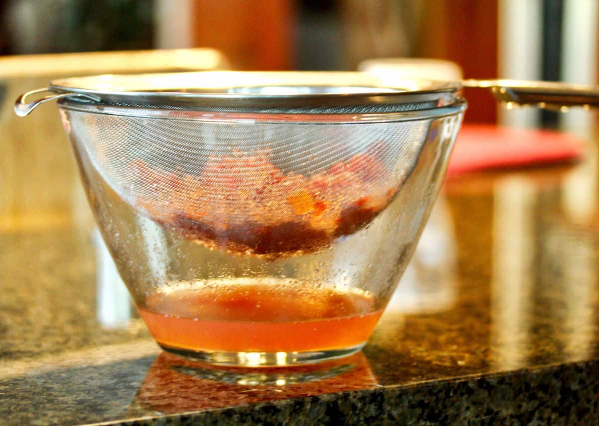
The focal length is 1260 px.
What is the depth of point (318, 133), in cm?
60.3
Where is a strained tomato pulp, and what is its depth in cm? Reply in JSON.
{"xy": [266, 203], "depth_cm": 61.1}
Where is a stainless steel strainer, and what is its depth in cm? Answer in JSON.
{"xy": [255, 150], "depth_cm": 60.1}
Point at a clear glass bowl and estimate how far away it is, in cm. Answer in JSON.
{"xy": [260, 220], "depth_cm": 61.3}
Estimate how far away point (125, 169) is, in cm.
62.3
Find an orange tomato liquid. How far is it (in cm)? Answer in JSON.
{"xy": [259, 318], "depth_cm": 61.8}
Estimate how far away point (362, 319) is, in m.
0.643
